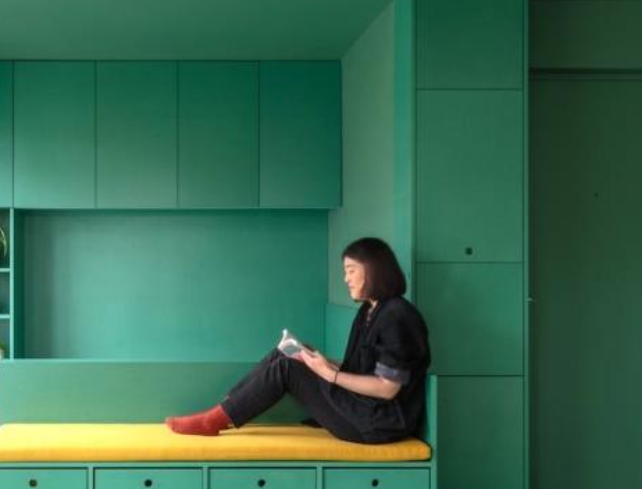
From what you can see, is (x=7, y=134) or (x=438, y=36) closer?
(x=438, y=36)

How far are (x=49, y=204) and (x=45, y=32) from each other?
1136 mm

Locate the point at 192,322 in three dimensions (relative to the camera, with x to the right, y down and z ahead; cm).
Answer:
(-84, 51, 634)

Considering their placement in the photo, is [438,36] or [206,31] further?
[206,31]

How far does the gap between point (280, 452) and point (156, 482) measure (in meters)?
0.52

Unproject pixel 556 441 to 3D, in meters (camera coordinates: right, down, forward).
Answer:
(1.17, 0.99, 5.09)

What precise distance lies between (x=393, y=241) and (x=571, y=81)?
1.26 metres

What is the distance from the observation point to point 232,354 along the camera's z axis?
635 centimetres

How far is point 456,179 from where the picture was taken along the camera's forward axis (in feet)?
14.8

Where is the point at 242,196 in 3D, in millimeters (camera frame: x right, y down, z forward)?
(-491, -297, 6043)

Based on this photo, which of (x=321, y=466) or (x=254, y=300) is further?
(x=254, y=300)

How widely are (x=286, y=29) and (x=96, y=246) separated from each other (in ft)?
6.49

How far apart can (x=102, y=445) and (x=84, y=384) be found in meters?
0.58

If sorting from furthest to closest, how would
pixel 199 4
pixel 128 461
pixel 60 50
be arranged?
pixel 60 50 → pixel 199 4 → pixel 128 461

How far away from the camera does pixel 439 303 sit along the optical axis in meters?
4.50

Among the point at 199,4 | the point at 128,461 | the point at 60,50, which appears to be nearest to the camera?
the point at 128,461

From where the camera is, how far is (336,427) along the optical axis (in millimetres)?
4128

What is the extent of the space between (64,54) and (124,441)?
276cm

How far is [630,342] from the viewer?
516cm

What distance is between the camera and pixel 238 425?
13.8ft

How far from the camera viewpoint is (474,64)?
4529mm

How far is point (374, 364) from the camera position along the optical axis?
4200mm

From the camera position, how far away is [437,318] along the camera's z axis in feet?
14.8
